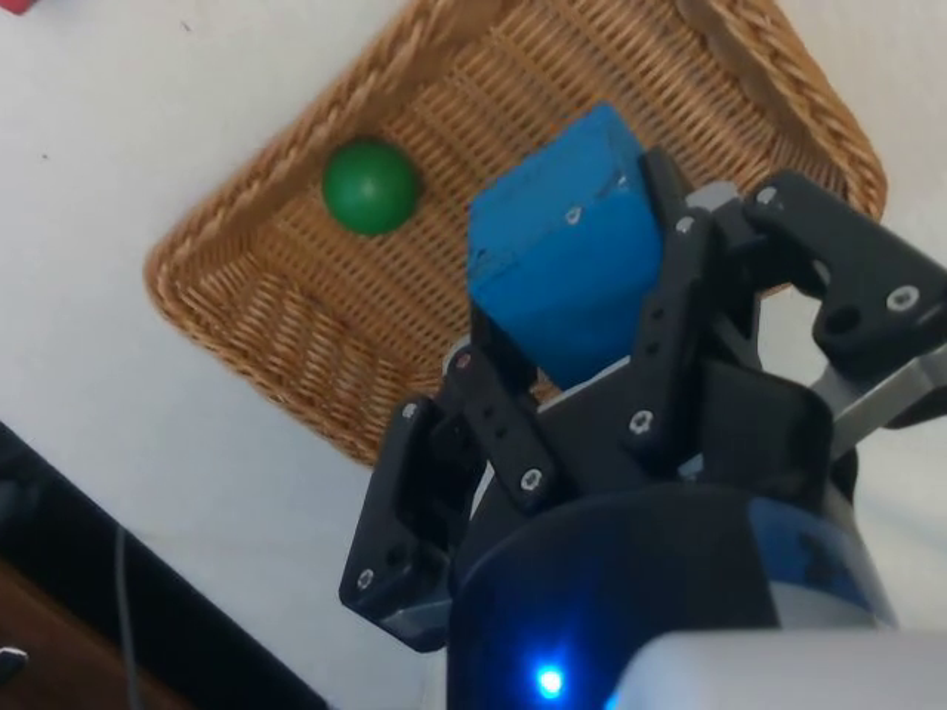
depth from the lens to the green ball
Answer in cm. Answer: 39.2
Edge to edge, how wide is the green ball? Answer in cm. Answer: 4.3
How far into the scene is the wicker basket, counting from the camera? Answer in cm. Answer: 49.3
